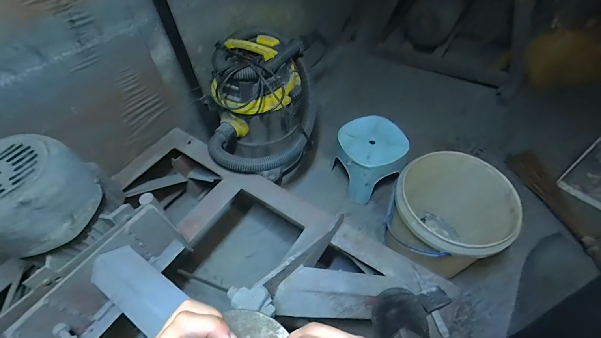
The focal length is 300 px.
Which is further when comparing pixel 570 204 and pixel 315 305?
pixel 570 204

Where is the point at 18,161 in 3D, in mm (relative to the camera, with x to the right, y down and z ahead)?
(-444, -12, 479)

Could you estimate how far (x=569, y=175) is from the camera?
1.018 meters

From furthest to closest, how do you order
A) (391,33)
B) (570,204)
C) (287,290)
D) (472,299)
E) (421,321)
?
(391,33) → (570,204) → (472,299) → (421,321) → (287,290)

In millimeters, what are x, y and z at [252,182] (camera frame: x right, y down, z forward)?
(-125, 36, 792)

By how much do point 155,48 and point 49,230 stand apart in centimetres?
51.9

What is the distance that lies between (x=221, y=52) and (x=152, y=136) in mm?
310

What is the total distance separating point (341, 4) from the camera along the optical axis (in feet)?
5.160

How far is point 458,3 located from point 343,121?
25.84 inches

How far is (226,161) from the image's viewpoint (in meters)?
0.789

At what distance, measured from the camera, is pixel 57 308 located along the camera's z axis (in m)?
0.527

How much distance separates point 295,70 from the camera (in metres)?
0.929

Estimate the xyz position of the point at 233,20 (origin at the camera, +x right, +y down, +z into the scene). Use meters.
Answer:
(-0.214, -0.473, 0.969)

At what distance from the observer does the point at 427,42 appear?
133.8 cm

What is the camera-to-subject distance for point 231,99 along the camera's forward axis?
0.869 metres

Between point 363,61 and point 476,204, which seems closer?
point 476,204

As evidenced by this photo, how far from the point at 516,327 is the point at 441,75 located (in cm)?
93.1

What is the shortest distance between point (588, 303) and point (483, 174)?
0.491 m

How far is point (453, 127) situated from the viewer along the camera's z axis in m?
1.156

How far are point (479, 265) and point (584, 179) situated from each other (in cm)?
51.7

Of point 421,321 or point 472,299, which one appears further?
point 472,299

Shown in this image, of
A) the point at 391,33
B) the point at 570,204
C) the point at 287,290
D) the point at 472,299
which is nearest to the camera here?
the point at 287,290

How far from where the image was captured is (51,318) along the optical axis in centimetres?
51.7
